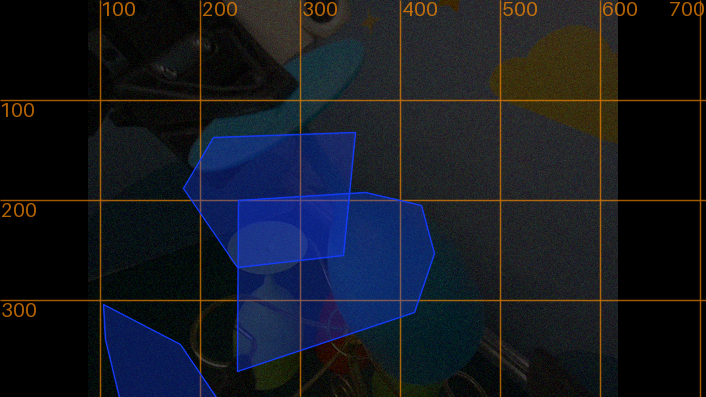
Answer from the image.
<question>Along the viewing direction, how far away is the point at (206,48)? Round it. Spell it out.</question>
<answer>Sixteen centimetres</answer>
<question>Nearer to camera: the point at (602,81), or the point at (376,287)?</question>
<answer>The point at (376,287)</answer>
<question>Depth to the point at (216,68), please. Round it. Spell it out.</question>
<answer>Seventeen centimetres</answer>
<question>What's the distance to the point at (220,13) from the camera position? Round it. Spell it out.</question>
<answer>Seventeen centimetres</answer>
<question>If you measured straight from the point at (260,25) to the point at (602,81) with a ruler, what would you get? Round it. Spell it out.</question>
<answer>Forty-eight centimetres</answer>
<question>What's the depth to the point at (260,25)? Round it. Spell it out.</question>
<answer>Nineteen centimetres</answer>
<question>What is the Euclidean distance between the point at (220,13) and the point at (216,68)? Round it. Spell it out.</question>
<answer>Three centimetres</answer>
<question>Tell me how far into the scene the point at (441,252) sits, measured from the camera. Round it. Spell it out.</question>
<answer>Fifteen centimetres</answer>
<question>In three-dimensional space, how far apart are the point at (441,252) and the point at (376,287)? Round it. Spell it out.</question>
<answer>Four centimetres</answer>
